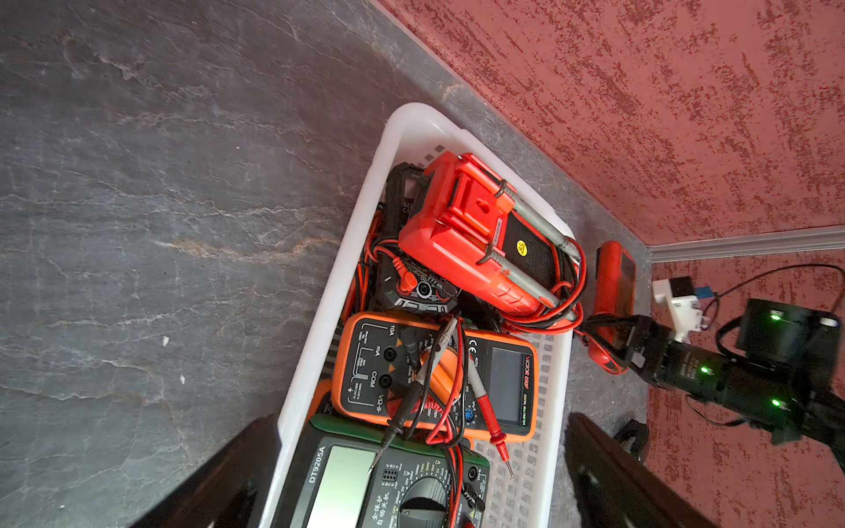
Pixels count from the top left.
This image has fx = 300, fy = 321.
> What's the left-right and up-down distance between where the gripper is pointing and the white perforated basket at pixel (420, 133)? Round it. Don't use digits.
Zero centimetres right, then seven centimetres up.
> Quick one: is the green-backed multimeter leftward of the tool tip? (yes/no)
Yes.
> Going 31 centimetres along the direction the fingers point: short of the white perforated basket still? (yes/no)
No.
